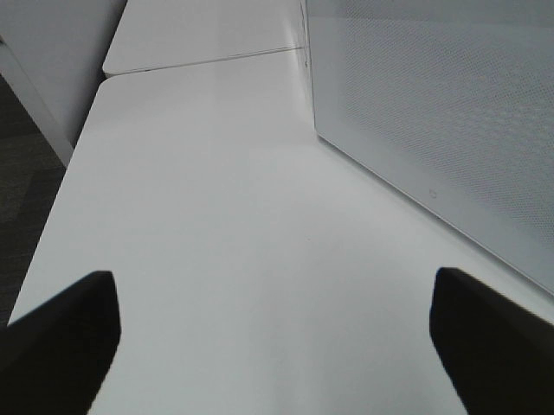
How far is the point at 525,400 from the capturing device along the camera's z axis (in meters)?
0.081

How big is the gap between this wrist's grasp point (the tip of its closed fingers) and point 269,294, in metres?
0.288

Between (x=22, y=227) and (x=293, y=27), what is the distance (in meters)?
1.326

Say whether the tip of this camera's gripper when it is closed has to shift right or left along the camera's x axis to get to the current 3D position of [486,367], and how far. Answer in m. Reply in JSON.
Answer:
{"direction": "right", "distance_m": 0.047}

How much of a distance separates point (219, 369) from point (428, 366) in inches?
6.65

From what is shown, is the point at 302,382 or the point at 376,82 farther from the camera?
the point at 376,82

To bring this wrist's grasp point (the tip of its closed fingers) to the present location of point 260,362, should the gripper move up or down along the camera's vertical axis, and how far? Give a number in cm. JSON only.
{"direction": "down", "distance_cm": 11.4}

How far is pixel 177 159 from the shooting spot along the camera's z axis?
550 mm

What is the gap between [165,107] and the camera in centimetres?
63.3

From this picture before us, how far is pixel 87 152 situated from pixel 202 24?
13.67 inches

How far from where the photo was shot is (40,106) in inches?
24.18

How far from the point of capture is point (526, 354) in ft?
0.266

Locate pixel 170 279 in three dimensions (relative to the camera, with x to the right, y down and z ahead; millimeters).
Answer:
(-105, 91, 429)

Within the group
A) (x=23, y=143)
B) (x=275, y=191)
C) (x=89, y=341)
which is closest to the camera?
(x=89, y=341)

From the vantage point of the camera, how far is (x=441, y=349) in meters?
0.116

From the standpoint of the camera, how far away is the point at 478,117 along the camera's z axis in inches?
12.27

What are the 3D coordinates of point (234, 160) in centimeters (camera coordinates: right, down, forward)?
(-5.2, -3.6, 53.4)

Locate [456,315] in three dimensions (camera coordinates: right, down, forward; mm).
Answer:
(45, 31, 107)

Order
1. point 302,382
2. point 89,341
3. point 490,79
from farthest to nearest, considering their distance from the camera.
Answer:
point 302,382, point 490,79, point 89,341

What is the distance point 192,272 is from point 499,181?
289 mm

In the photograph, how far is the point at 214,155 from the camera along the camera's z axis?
54.6 centimetres

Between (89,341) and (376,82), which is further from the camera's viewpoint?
(376,82)

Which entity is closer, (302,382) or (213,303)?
(302,382)

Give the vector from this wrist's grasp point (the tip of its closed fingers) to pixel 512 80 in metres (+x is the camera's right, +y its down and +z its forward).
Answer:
(0.150, -0.100, 0.153)

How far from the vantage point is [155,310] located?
409 millimetres

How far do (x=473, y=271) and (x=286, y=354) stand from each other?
182 mm

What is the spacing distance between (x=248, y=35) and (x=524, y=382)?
0.727m
